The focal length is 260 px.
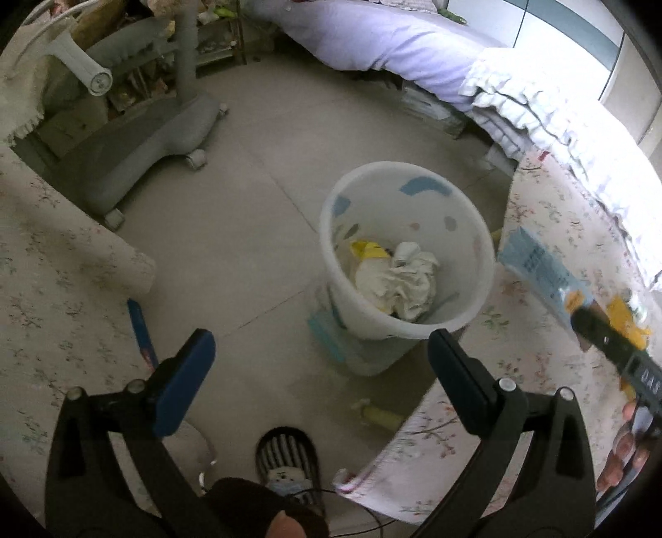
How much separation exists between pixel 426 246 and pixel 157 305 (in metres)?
0.56

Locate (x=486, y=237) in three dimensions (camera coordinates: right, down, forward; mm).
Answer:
(180, -25, 234)

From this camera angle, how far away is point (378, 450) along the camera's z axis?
0.38 meters

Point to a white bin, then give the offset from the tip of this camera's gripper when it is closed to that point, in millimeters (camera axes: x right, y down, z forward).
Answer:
[408, 248], offset (119, -51, 203)

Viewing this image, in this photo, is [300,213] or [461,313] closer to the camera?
[461,313]

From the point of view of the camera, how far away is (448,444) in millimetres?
137

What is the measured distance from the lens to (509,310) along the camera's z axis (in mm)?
188

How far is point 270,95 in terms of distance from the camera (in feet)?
2.91

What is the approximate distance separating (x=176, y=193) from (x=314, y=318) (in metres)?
0.56

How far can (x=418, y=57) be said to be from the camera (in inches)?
20.28

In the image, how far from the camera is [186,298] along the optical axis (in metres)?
0.50

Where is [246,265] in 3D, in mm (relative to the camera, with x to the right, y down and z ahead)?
(-163, 12, 544)

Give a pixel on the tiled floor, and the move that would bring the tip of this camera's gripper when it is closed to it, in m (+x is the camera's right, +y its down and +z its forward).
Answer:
(248, 231), offset (-0.171, -0.103, 0.453)

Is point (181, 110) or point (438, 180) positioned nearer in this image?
point (438, 180)

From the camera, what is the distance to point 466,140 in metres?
0.82

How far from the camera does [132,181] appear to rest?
0.57 m

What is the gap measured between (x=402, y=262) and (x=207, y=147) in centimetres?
73.1

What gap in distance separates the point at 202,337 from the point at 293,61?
1.51 metres

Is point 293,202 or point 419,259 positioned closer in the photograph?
point 419,259
